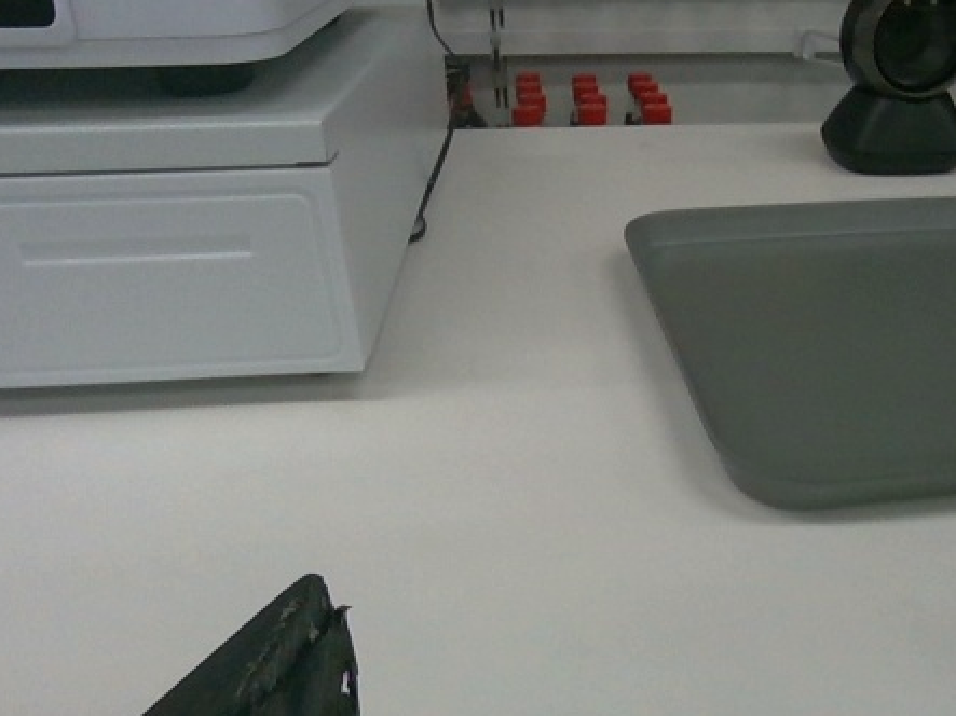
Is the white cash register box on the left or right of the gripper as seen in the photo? left
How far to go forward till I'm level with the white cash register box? 22.1 cm
